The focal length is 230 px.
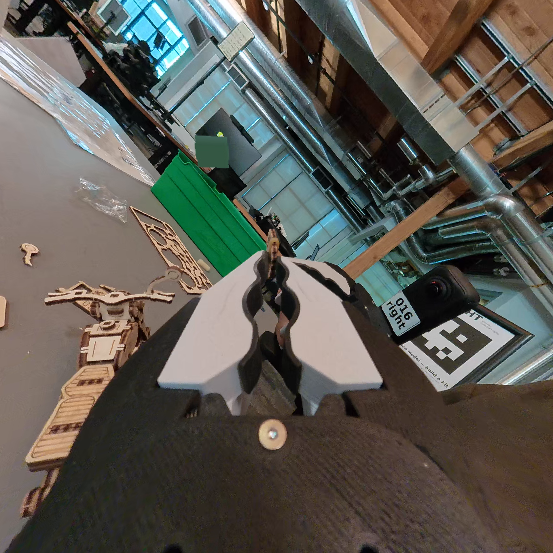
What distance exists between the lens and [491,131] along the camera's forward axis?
2562 millimetres

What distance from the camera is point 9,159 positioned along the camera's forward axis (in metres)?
0.212

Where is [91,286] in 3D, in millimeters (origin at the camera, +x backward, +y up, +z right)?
(-191, -8, -152)

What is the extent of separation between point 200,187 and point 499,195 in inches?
104.96

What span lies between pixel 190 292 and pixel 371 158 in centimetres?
476.4

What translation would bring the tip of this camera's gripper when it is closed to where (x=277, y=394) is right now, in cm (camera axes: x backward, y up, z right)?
(-18.2, -18.4, 0.2)

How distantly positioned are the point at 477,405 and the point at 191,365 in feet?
1.117

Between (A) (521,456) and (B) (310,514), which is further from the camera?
(A) (521,456)

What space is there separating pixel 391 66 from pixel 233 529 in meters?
3.106

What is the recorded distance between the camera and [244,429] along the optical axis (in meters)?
0.051

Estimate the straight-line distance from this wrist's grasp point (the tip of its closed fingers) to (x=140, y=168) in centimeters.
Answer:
53.6

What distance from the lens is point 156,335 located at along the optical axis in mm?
79

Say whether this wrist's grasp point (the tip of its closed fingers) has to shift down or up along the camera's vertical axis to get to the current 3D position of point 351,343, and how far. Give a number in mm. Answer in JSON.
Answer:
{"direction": "down", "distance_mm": 36}

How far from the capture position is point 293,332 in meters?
0.081

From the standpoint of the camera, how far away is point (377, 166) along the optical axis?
4191 mm

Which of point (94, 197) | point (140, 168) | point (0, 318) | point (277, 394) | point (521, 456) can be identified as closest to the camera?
point (0, 318)

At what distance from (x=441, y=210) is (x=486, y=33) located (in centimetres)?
156.2

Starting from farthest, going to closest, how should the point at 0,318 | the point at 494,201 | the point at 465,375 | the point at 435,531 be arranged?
the point at 494,201, the point at 465,375, the point at 0,318, the point at 435,531

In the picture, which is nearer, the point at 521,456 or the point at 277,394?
the point at 521,456

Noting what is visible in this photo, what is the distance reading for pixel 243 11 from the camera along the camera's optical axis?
14.162ft

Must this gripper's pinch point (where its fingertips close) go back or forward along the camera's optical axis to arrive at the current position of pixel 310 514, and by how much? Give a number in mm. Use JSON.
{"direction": "back", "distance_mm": 113}

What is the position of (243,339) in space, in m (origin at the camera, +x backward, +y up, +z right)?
(-0.077, -0.021, -0.011)

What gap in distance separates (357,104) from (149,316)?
5059 millimetres

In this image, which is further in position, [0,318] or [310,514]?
[0,318]

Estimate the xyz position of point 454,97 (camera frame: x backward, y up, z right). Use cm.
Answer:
(-259.8, 200.8, 199.5)

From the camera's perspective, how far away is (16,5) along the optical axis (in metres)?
3.023

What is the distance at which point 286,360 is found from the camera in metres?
0.075
